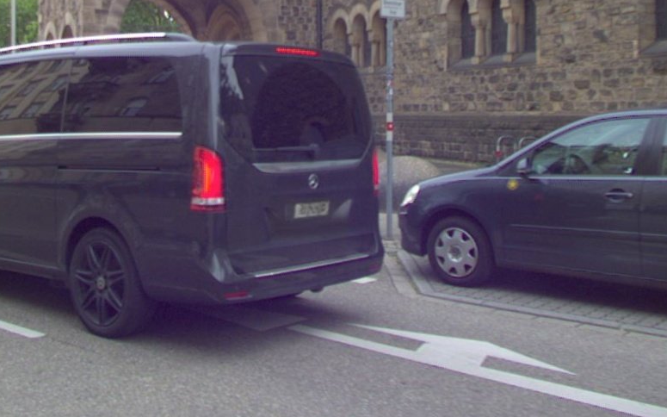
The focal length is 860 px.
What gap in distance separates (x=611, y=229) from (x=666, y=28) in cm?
1007

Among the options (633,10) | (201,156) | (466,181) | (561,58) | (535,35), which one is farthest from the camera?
(535,35)

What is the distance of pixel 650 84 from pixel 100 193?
12.1m

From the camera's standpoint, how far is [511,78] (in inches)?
714

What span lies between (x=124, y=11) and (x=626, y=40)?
12.6 metres

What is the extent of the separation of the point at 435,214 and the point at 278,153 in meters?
2.51

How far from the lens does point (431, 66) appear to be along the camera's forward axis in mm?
20243

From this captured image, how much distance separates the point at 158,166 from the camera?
5.02 meters

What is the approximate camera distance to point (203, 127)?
4750mm

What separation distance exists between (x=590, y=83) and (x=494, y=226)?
1015cm

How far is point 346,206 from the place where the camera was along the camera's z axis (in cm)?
577

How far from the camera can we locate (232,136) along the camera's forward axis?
4839 millimetres

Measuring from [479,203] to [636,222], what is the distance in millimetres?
1166

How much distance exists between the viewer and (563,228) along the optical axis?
6730 millimetres

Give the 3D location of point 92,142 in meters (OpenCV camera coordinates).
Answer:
(-1.55, -0.40, 5.42)

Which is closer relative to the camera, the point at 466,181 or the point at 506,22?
the point at 466,181

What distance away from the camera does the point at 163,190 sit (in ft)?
16.2

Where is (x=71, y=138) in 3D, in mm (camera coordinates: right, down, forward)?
(-1705, -430, 5449)

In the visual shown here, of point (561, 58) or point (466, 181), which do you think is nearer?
point (466, 181)

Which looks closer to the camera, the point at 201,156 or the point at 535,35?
the point at 201,156

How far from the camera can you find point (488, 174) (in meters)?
7.17

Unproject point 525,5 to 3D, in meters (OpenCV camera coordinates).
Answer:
(3.93, -4.10, 18.17)

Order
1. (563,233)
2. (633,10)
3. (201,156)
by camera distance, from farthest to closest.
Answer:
(633,10) > (563,233) > (201,156)
